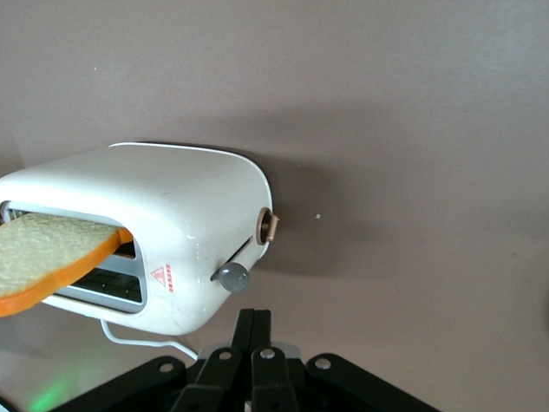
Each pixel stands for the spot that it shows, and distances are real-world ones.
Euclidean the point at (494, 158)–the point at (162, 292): 30.8 cm
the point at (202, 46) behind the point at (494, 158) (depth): 5.1 cm
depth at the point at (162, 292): 25.6 cm
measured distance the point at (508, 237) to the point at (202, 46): 36.0 cm
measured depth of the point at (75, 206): 25.1 cm
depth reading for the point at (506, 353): 35.2 cm
